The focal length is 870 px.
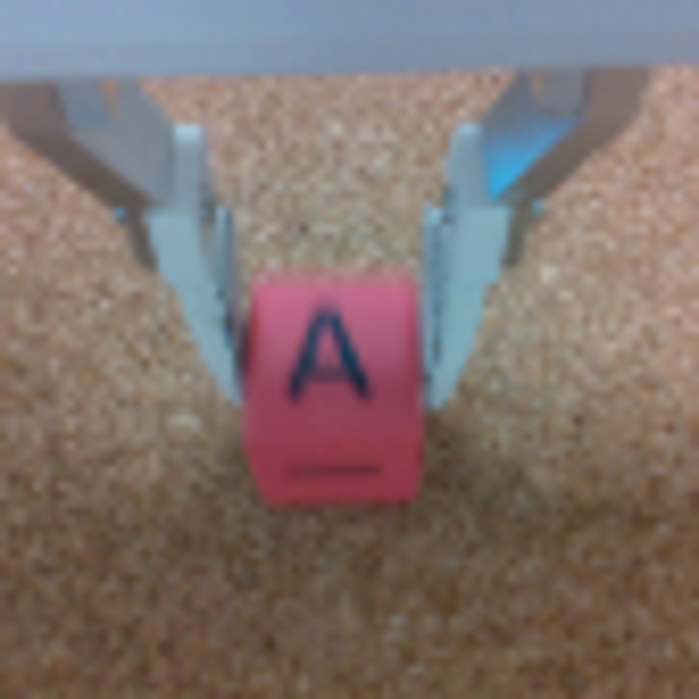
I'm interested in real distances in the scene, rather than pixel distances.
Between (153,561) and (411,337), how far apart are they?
75 mm

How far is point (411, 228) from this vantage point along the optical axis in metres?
0.236

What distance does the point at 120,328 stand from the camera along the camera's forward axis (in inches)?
8.80

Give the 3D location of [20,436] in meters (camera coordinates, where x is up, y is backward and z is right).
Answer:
(-0.020, -0.209, -0.080)

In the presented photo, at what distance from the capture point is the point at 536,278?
22.6 centimetres

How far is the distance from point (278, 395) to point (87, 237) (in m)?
0.095

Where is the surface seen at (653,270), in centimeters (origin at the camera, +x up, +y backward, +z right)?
(2.1, -22.5, 7.5)

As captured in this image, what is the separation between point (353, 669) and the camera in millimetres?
178

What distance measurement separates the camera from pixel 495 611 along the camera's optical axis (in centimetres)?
18.3

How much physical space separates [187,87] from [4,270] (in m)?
0.079

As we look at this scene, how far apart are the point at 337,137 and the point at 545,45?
0.186m

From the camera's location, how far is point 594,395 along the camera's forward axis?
20.7 centimetres

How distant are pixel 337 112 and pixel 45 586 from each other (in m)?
0.153

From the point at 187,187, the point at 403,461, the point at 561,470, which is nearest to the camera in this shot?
the point at 187,187

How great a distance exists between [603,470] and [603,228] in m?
0.070

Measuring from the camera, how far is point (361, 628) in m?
0.182

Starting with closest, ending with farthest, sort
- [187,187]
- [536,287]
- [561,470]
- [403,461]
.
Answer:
[187,187]
[403,461]
[561,470]
[536,287]

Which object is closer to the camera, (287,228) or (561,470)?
(561,470)

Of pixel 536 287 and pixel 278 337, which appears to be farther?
pixel 536 287

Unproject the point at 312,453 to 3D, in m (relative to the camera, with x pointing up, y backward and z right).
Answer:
(-0.021, -0.177, -0.009)

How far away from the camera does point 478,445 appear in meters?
0.202

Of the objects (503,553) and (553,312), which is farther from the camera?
(553,312)

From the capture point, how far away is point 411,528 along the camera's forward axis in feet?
0.633
